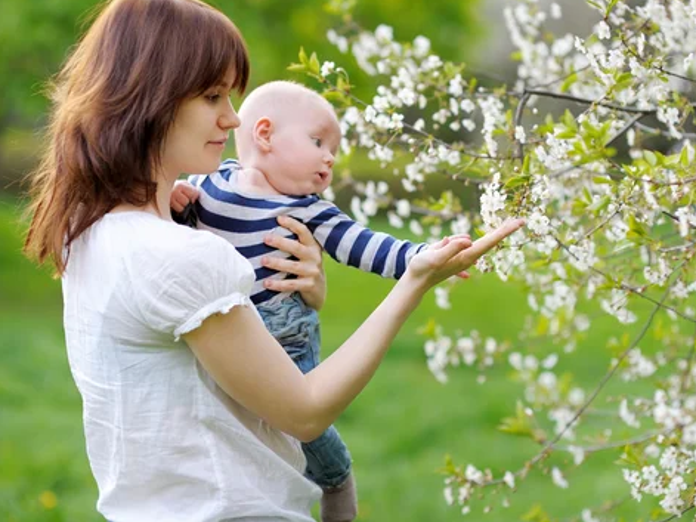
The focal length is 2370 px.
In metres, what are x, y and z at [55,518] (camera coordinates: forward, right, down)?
(11.96, -1.47, 1.29)

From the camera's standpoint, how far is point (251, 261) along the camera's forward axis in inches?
188

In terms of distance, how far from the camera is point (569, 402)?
8.53 meters

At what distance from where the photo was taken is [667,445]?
20.1ft

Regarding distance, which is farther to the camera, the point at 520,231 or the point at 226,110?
the point at 520,231

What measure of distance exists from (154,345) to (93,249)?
0.21m

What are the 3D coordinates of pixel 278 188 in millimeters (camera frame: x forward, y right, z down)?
(4963, -145, -151)

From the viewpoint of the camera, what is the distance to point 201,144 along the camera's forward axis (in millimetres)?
4398

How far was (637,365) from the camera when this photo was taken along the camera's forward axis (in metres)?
8.04

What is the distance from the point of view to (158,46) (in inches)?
168

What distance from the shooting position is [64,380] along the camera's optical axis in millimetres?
18380

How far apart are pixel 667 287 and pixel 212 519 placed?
296 cm

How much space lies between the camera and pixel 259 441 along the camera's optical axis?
4.40 meters

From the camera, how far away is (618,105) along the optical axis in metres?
6.38

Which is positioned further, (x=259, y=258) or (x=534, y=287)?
(x=534, y=287)

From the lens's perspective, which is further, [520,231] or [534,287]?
[534,287]

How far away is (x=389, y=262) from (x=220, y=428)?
1.80 feet

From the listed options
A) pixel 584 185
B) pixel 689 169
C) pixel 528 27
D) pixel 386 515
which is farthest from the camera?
pixel 386 515

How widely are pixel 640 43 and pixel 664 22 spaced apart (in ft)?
4.64

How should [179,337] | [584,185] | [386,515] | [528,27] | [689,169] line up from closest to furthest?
[179,337] < [689,169] < [584,185] < [528,27] < [386,515]

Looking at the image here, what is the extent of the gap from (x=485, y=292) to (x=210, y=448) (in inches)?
917

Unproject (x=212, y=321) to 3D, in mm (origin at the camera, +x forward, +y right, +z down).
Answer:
(4114, -235, 105)

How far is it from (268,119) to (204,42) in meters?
0.73
